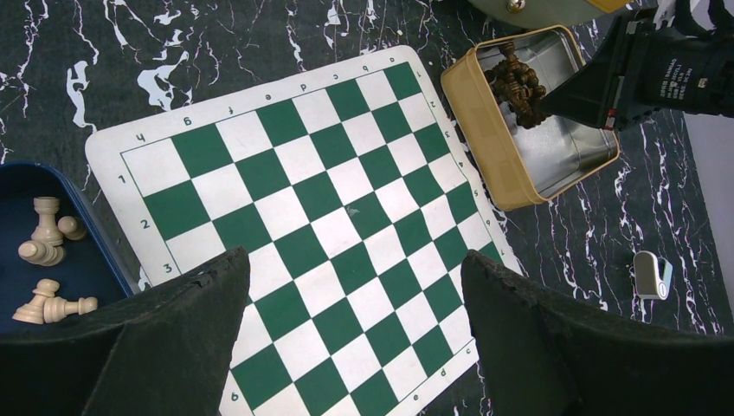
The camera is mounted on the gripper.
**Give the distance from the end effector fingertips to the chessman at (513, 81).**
The gap is 15.9 inches.

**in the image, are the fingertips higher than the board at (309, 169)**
No.

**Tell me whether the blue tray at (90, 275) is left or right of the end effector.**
I'm going with left.

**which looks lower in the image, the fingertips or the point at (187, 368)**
The point at (187, 368) is lower in the image.

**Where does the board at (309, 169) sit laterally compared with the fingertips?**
Should be 1.7 inches left.

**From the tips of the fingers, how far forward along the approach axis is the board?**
Around 6.5 inches forward.

